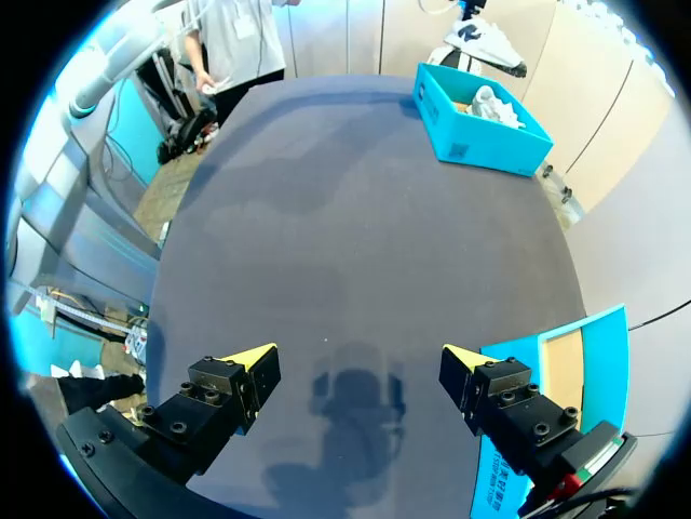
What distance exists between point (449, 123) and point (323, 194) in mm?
305

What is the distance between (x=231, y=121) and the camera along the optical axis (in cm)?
56.2

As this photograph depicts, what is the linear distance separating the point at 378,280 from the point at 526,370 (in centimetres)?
29.5

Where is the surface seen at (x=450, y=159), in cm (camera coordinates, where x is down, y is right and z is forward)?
(-24.8, 21.0, 46.0)

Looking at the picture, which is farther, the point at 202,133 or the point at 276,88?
the point at 202,133

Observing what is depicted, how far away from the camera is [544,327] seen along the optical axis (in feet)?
1.06

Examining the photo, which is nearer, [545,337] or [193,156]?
[545,337]

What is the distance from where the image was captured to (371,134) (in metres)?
0.50

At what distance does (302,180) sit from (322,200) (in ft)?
0.24

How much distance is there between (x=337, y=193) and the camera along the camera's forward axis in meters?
0.43

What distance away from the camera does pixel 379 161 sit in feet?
1.52

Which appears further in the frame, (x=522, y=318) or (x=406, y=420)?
(x=522, y=318)

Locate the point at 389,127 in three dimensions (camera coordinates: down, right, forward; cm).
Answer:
(-36.8, 7.5, 52.0)

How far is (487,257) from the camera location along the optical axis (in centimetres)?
37.7

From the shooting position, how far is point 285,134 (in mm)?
509

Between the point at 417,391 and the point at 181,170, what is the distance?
2481mm

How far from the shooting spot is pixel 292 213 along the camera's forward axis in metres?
0.41

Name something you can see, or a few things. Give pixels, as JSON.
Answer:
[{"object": "lifted sneaker", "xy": [486, 44]}]
